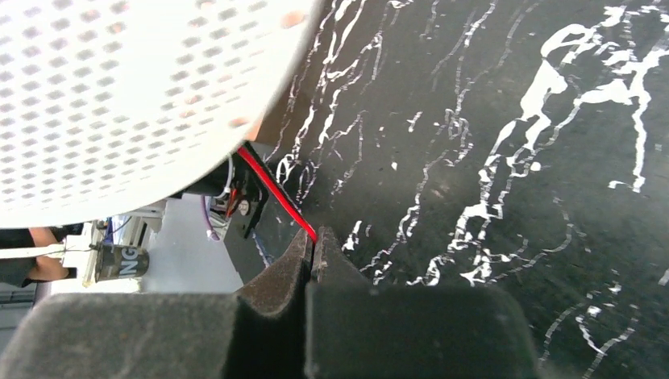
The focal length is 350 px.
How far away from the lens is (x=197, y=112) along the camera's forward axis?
0.287 ft

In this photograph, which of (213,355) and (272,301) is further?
(272,301)

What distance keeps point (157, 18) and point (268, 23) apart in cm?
2.2

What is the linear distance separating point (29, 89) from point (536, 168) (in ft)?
0.669

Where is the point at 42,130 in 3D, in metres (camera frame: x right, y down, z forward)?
(-0.070, -0.014, 0.083)

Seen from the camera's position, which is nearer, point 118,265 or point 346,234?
point 346,234

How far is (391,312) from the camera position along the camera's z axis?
0.032 meters

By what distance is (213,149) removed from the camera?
0.097 meters

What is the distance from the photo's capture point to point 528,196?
0.184 m

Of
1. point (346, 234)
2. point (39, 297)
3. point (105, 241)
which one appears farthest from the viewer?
point (39, 297)

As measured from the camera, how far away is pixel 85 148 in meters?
0.090

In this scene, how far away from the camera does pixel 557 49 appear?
0.602 feet

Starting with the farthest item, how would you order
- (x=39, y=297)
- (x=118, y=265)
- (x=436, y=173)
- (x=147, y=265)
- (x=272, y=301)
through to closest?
(x=39, y=297) > (x=147, y=265) > (x=118, y=265) > (x=436, y=173) > (x=272, y=301)

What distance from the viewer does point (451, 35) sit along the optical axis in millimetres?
236

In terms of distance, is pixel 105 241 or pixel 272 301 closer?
pixel 272 301

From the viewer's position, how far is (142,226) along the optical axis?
34.79 inches

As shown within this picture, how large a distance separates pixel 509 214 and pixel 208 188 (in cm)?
36.6

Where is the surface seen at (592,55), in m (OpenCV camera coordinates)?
(0.126, -0.066, 0.171)

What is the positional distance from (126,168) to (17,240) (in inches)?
58.23

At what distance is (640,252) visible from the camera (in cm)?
14.6

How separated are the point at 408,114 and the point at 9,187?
223 mm

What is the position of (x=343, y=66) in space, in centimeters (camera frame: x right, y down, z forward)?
(0.9, -11.4, 32.4)

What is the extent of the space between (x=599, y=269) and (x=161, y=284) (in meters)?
0.715
